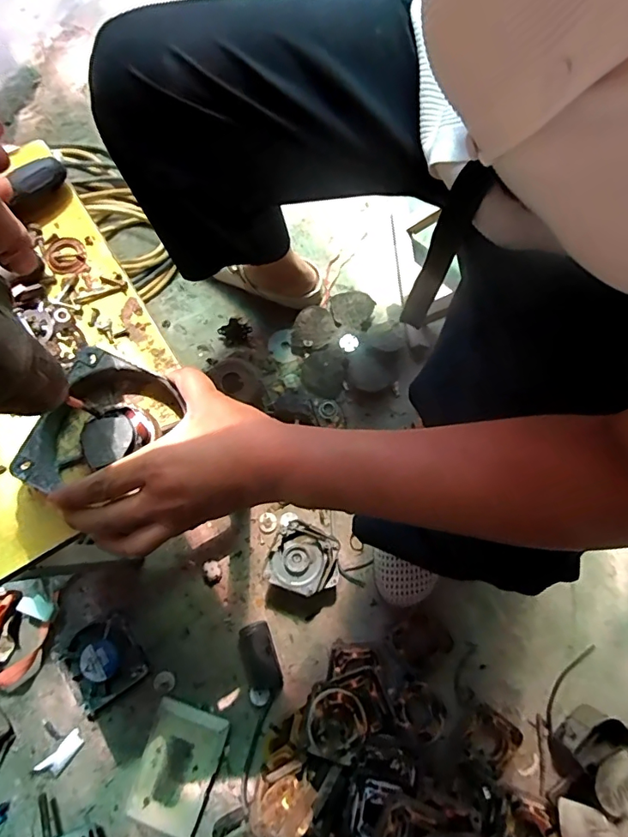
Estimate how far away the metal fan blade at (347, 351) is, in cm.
84.1
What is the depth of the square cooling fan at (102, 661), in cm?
71.9
